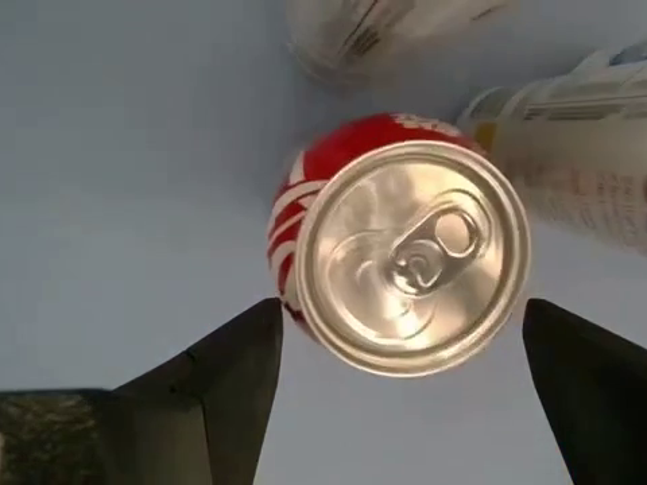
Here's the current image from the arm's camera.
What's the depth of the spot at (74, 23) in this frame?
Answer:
Approximately 0.178 metres.
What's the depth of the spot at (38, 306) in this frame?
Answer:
Approximately 0.205 metres.
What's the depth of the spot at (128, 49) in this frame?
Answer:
Approximately 0.182 metres.
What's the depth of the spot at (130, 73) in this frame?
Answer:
Approximately 0.184 metres.
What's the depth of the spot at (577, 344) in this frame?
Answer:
Approximately 0.077 metres.
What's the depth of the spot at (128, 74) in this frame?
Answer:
Approximately 0.184 metres.
